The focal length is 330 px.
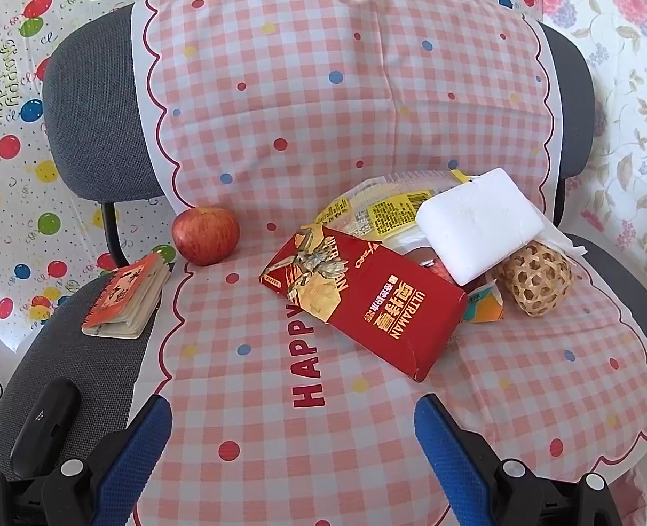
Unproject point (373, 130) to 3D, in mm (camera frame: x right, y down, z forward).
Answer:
(60, -155, 358)

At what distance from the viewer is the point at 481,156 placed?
0.40 meters

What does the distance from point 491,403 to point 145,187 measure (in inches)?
17.02

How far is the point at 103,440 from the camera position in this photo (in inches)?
2.63

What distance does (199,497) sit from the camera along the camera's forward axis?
162mm

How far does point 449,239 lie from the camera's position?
9.40 inches

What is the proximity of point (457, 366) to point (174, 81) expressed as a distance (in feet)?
1.32

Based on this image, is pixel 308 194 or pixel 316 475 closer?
pixel 316 475

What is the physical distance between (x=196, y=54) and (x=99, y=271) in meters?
0.41

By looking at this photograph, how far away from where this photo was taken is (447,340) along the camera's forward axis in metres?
0.24

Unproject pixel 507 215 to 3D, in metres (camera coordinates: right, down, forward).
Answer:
(0.152, -0.044, 0.241)

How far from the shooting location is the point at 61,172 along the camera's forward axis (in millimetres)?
326

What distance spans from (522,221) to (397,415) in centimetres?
18.5

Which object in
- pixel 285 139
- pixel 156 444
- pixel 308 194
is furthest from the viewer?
pixel 308 194

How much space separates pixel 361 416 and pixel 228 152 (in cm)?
30.6

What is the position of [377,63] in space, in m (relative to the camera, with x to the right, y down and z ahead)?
(0.066, -0.230, 0.323)

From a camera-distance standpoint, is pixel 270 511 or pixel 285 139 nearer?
pixel 270 511

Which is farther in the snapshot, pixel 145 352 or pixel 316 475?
pixel 145 352

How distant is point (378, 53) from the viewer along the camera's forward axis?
0.32 m

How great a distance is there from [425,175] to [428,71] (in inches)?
5.57

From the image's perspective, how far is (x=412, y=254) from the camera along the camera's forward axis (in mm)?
268

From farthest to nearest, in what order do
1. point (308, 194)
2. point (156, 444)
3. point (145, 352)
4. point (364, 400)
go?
point (308, 194)
point (145, 352)
point (364, 400)
point (156, 444)

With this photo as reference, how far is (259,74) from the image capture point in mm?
312
